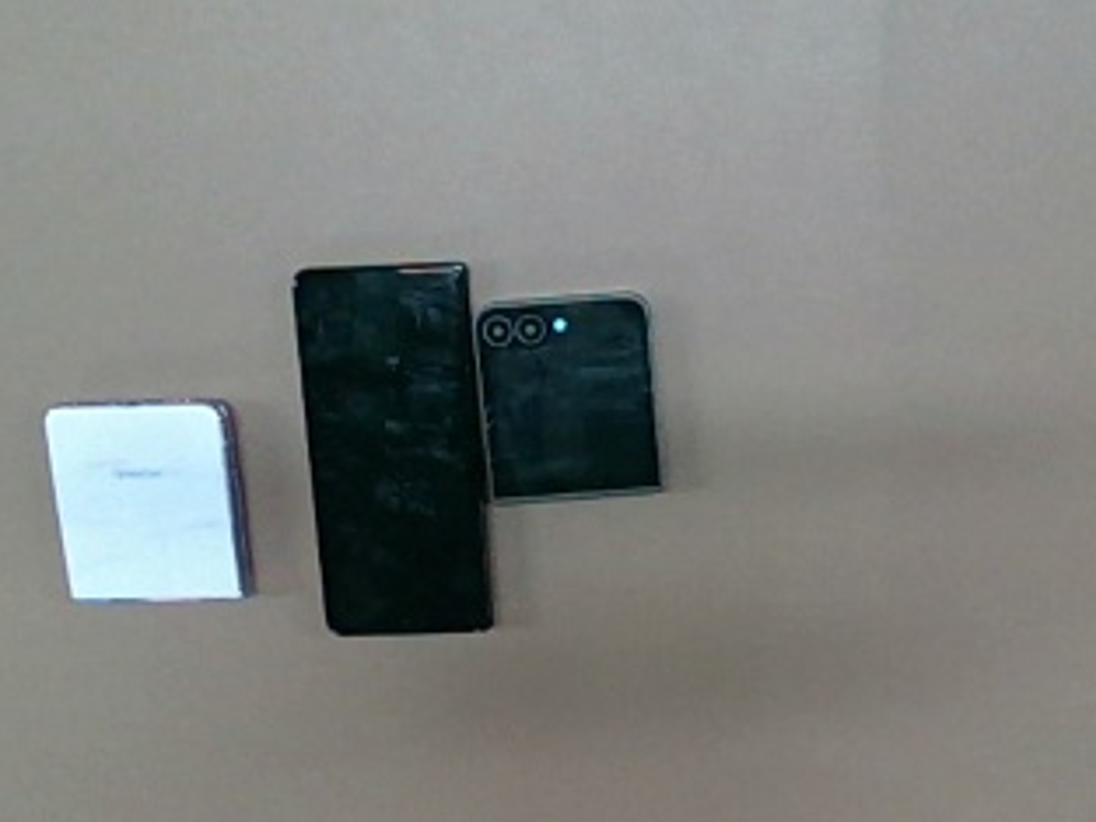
Seen from the camera, is the motion left or right when the hand shifts sideways from where the small black phone near [569, 404] is to where the pale phone near [148, 501] is?
Answer:
Left.
If the pale phone near [148, 501] were shoved sideways into the small black phone near [569, 404], which side of the pale phone near [148, 501] would take the hit, right or left, as the camera sees it?
Answer:
Right.
